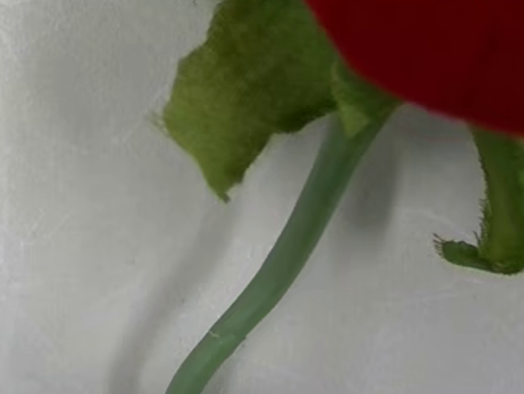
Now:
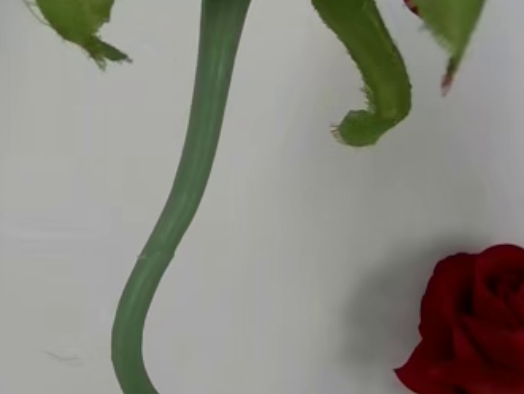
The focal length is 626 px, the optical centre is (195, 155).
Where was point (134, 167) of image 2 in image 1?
out of view
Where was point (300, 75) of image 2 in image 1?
out of view
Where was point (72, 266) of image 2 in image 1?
out of view
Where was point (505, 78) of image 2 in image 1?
out of view
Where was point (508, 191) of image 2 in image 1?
out of view
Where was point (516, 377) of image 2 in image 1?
out of view
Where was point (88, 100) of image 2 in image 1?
out of view
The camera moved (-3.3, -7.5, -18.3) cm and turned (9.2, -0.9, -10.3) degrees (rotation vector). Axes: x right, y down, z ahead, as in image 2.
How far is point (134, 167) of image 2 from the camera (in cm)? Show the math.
In image 1: out of view, so can't triangulate
Depth by eye ≈ 27.1 cm
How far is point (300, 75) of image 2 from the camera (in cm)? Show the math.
In image 1: out of view, so can't triangulate
Depth by eye ≈ 27.1 cm
